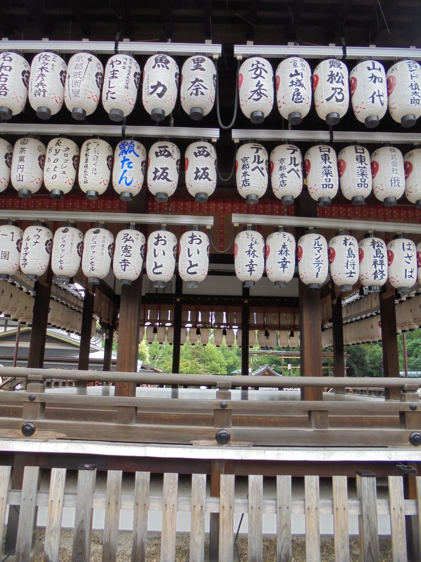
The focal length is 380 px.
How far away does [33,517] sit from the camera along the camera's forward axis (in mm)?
3496

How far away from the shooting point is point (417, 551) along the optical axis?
3752 millimetres

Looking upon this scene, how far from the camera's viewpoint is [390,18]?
4.87m

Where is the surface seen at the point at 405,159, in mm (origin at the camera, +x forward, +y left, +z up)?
(5012, -2569, 1589)

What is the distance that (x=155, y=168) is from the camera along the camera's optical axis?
15.4 ft

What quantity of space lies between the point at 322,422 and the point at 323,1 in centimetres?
501

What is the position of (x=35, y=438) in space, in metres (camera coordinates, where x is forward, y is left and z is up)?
(4.01, 1.84, -1.65)

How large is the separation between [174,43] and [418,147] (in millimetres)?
3520

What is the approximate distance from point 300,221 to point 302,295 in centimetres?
97

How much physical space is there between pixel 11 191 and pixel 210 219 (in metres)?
3.30

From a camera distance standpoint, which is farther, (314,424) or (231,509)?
(314,424)

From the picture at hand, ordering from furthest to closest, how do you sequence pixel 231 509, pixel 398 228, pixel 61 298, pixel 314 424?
1. pixel 61 298
2. pixel 398 228
3. pixel 314 424
4. pixel 231 509

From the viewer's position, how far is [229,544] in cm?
342

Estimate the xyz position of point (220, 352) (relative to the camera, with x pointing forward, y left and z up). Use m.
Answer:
(41.53, -1.10, -7.73)

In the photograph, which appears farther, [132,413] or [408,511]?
[132,413]

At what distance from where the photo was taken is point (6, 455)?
14.0ft

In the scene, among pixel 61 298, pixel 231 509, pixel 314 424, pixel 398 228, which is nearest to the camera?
pixel 231 509

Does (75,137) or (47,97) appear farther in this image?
(75,137)

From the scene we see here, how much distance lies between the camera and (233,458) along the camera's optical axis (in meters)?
3.88

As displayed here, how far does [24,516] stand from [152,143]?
4910mm

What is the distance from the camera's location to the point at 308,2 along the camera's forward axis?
4730mm

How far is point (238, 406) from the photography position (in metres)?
4.07

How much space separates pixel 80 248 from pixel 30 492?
2.77 m
